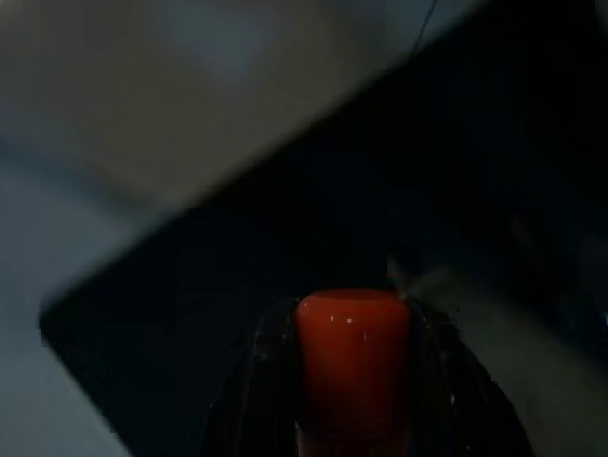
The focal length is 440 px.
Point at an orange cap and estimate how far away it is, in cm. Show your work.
Position in the image: (353, 330)
Edge pixels: (304, 363), (406, 363)
Size in the image = 406 - 304 = 102 px
Physical size ≈ 2.1 cm
Depth = focal length × physical size / size in the image = 440 × 2.1 / 102 = 9.1 cm
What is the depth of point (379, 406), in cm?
8.9
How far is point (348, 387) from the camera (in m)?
0.09
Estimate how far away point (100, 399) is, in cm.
66.6
